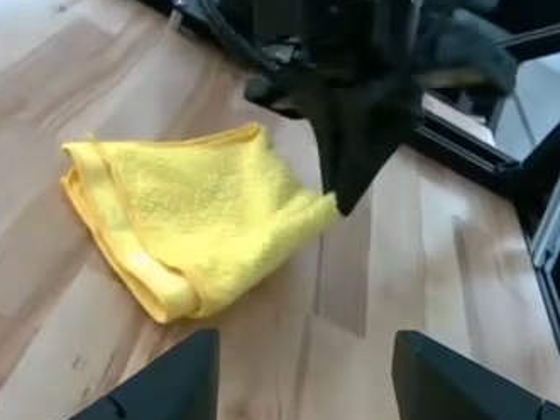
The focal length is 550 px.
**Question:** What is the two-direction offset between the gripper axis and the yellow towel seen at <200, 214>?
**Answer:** left: 5.3 cm and down: 3.5 cm

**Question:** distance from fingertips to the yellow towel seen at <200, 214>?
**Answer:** roughly 25.1 cm

